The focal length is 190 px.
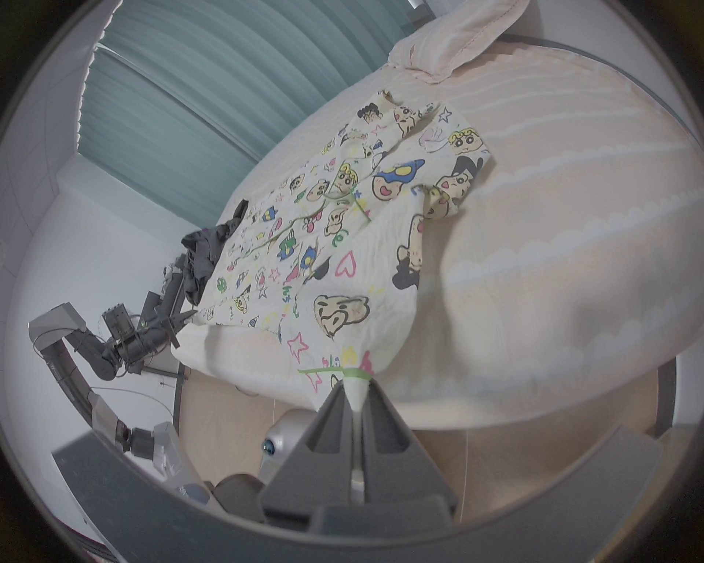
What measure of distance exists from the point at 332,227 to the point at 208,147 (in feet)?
6.79

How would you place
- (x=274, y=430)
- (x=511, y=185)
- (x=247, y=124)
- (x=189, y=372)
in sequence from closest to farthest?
1. (x=511, y=185)
2. (x=274, y=430)
3. (x=247, y=124)
4. (x=189, y=372)

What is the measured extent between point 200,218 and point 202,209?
18.9cm

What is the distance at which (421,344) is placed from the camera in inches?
5.01

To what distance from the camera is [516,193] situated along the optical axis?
120mm

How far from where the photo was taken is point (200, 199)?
1.80 m

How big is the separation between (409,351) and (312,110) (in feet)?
5.73

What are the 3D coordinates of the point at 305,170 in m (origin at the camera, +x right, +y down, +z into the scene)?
(-0.108, -0.262, 0.403)

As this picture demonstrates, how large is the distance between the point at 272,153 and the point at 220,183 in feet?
3.59

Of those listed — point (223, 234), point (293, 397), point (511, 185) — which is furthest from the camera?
point (223, 234)

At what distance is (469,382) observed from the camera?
103mm

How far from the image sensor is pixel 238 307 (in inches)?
11.58

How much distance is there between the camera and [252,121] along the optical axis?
1159mm

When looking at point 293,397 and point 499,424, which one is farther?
point 293,397

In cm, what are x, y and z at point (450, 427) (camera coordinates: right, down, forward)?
(7.3, 10.8, 11.0)

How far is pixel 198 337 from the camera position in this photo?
0.46 m

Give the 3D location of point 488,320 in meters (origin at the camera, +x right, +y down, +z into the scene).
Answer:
(0.090, 0.025, 0.107)

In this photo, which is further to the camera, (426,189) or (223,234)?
(223,234)

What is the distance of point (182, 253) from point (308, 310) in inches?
119.28

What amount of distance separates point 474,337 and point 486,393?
0.04 meters

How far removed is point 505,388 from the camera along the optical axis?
90 millimetres

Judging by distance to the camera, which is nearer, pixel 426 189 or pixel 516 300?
pixel 516 300

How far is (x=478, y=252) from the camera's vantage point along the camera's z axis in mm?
127
